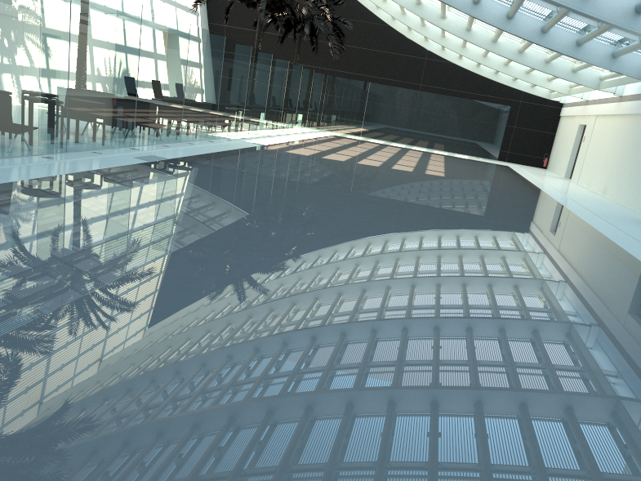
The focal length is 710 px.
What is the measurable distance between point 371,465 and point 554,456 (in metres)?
1.12

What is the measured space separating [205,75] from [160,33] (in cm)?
331

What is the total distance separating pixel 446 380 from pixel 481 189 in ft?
51.7

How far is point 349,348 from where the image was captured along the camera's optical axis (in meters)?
4.96

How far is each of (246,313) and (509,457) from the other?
2.41 metres

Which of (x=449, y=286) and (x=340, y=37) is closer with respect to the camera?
(x=449, y=286)

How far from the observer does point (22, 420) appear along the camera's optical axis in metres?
3.18

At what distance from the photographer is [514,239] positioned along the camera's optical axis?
38.0ft

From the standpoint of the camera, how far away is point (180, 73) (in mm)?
17435

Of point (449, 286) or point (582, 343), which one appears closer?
point (582, 343)

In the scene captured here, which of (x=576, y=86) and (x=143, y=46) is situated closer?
(x=143, y=46)

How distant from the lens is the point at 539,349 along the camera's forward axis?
5.69 m

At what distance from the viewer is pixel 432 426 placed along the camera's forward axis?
12.6ft

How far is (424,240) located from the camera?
1005 centimetres

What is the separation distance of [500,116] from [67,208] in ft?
104

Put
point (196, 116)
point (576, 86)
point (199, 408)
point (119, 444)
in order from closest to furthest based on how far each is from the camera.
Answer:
point (119, 444) → point (199, 408) → point (196, 116) → point (576, 86)

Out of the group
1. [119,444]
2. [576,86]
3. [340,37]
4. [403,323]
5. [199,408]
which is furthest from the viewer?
[340,37]

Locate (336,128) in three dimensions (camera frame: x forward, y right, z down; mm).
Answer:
(38553, 837, -5616)

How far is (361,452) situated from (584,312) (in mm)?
4630

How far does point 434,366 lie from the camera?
16.0 ft

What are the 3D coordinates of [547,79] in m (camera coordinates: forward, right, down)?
(31.57, 9.44, -6.52)

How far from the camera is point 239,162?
638 inches

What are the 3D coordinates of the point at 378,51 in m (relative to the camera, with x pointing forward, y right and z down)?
(38.95, 2.95, -9.44)
